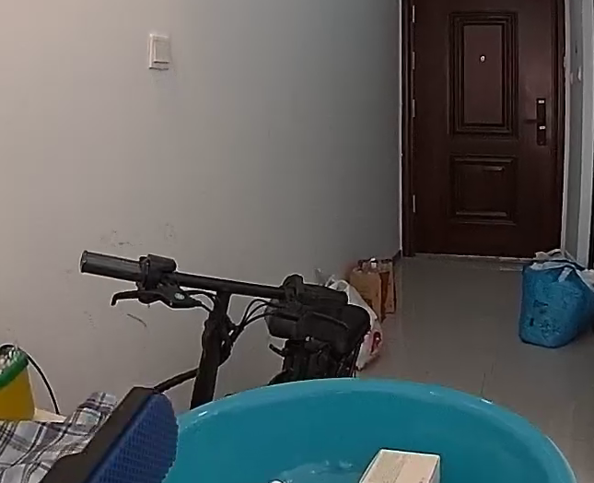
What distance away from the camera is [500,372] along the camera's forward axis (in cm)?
231.7

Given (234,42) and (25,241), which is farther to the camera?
(234,42)

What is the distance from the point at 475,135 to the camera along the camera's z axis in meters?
3.976

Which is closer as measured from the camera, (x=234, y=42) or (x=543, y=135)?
(x=234, y=42)

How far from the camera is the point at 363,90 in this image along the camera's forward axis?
10.547ft

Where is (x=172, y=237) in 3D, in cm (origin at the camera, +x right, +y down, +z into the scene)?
(-35.4, -1.1, 158.2)

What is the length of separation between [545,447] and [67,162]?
110.4 centimetres

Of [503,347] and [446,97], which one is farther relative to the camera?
[446,97]

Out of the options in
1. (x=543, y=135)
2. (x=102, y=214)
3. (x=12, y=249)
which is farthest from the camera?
(x=543, y=135)

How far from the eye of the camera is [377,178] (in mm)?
3618

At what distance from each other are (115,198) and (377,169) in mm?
2486

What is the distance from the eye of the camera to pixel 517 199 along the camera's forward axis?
12.946ft

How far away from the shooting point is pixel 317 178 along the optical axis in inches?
103.51

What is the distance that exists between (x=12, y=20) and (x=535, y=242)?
12.542 feet

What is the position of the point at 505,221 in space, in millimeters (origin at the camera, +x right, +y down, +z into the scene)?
(1540, -146, 4015)

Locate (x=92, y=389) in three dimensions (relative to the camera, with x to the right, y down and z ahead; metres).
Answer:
(-0.499, 0.346, 1.265)

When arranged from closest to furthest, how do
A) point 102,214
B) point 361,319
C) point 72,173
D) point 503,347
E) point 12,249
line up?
point 12,249, point 72,173, point 102,214, point 361,319, point 503,347

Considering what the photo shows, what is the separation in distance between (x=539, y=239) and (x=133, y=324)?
11.004 feet

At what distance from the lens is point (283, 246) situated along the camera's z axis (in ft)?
7.545

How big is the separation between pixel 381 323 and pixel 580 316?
104.9cm

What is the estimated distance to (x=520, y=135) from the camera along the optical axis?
3.838 m

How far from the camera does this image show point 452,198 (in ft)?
13.587

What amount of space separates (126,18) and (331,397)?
1132mm
